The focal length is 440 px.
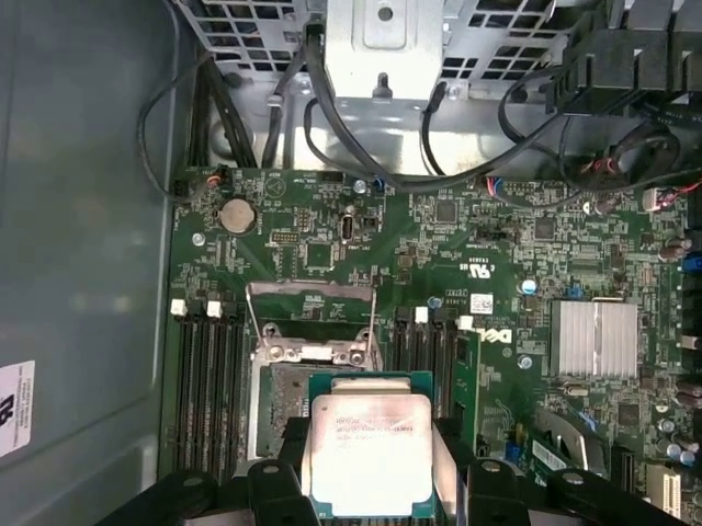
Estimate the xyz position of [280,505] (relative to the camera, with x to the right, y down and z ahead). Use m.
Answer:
(-0.015, 0.051, 0.093)

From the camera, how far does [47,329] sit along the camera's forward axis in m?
0.158

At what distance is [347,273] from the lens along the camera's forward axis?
0.256 m

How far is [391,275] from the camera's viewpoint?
25.5 centimetres

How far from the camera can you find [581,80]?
7.23 inches

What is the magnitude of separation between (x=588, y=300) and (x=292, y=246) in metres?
0.174

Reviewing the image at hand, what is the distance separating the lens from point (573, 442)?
0.191 m

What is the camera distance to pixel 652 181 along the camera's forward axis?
0.251 metres

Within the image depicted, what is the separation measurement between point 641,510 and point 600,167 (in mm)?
210

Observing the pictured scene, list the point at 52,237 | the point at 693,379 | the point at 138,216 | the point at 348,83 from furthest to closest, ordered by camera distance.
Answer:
the point at 693,379
the point at 138,216
the point at 348,83
the point at 52,237

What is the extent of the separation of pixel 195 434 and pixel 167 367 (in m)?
0.042

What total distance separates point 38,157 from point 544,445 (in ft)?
0.802

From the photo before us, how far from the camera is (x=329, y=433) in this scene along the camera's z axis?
0.502 feet

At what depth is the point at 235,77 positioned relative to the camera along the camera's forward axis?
27.4cm

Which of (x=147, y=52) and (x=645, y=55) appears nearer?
(x=645, y=55)

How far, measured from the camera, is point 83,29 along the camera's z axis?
0.556 feet

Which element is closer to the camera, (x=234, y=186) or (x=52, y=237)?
(x=52, y=237)

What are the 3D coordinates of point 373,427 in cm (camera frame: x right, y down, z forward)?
(0.9, 5.6, 15.3)

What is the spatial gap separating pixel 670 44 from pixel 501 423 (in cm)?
20.3

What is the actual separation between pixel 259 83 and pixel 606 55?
0.195m

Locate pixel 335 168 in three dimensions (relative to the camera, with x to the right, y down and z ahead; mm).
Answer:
(-8, -59, 259)

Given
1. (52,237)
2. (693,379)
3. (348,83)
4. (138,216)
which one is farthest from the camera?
(693,379)

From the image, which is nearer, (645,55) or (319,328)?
(645,55)
